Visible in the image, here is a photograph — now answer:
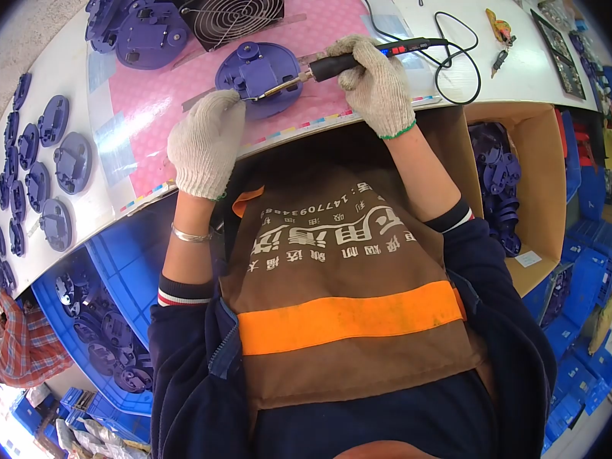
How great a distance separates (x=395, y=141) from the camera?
0.855ft

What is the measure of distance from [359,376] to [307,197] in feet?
0.91

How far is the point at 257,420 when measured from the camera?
133 mm

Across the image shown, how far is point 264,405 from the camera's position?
0.14 m

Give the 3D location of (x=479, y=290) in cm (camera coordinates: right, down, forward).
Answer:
(18.8, 6.4, 19.6)

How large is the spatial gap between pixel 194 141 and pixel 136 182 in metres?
0.16

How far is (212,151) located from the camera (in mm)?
216

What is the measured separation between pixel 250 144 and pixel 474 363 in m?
0.33

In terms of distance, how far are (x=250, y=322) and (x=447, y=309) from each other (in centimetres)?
17.6

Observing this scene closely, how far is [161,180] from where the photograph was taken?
10.95 inches

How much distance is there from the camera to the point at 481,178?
53.8 centimetres

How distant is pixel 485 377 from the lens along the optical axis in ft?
0.39

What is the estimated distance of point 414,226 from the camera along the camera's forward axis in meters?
0.29

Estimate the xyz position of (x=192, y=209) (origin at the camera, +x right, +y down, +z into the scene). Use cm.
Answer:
(-13.1, -2.3, 25.1)

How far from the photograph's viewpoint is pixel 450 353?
0.462 ft

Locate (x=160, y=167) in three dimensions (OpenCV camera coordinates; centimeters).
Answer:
(-20.0, -8.8, 27.3)
